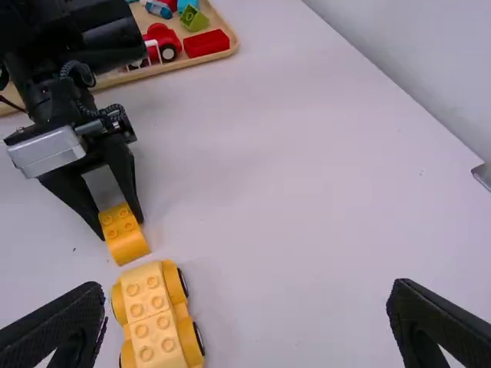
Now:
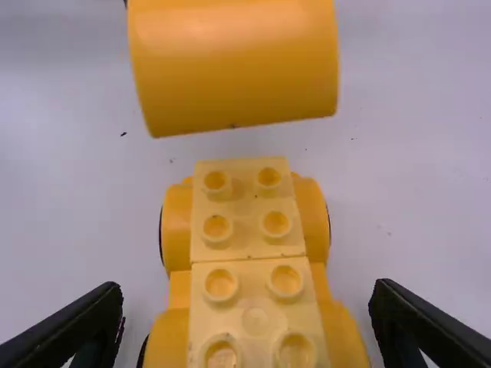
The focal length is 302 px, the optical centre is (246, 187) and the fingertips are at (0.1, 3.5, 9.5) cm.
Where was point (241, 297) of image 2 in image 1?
[148, 332]
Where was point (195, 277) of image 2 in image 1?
[131, 329]
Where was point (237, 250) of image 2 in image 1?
[144, 315]
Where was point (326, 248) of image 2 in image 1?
[182, 297]
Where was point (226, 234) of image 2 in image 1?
[139, 310]
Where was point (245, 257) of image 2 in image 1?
[148, 316]
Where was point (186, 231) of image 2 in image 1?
[124, 309]
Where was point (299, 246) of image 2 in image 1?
[166, 306]
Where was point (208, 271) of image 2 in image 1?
[135, 326]
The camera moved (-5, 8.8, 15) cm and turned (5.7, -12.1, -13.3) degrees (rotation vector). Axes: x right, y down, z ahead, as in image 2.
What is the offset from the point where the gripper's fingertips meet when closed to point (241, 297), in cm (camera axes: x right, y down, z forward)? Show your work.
In image 1: (148, 332)
Lens distortion: small
With the camera's turn undone = (148, 332) rotated by (-5.7, 12.1, 13.3) degrees = (178, 342)
Parallax in x = 178 − 241 = -63 px
Pixels from centre = 178 − 246 = -68 px
Depth = (focal length × move right − pixels from centre × move ahead) / parallax = (302 × (-5) − (-68) × 15) / (-63) = (-1510 − (-1020)) / (-63) = -490 / (-63) = 7.8 cm
Right of the camera = (x − centre x) × depth / focal length = (241 − 246) × 7.8 / 302 = -0.1 cm
Down from the camera = (y − centre y) × depth / focal length = (297 − 187) × 7.8 / 302 = 2.8 cm
Offset = (right, down, depth) − fingertips = (-0.1, 2.8, 7.8) − (0.1, 3.5, 9.5) = (-0.2, -0.7, -1.7) cm
Between the fingers? maybe
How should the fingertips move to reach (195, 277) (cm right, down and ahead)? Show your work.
In image 1: (131, 329)
Lens distortion: small
With the camera's turn undone = (131, 329) rotated by (-5.7, 12.1, 13.3) degrees = (164, 333)
Parallax in y = 333 − 277 = 56 px
Pixels from centre = 333 − 187 = 146 px
Depth = (focal length × move down − pixels from centre × move ahead) / parallax = (302 × 8.8 − 146 × 15) / 56 = (2657.6 − 2190) / 56 = 467.6 / 56 = 8.3 cm
Right of the camera = (x − centre x) × depth / focal length = (195 − 246) × 8.3 / 302 = -1.4 cm
Down from the camera = (y − centre y) × depth / focal length = (277 − 187) × 8.3 / 302 = 2.5 cm
Offset = (right, down, depth) − fingertips = (-1.4, 2.5, 8.3) − (0.1, 3.5, 9.5) = (-1.5, -1.0, -1.2) cm
Between the fingers? maybe
